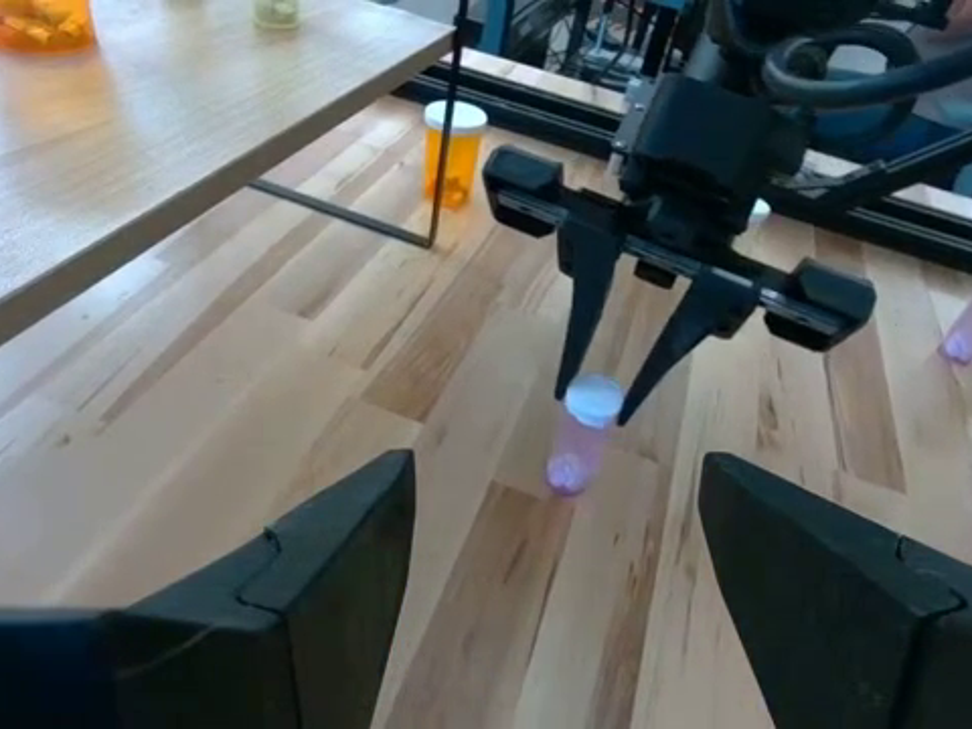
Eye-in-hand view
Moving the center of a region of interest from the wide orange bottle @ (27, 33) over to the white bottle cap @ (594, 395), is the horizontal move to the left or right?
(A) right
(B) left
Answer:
(A) right
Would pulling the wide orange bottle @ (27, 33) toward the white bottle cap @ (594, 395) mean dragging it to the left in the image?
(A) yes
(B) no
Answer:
(B) no
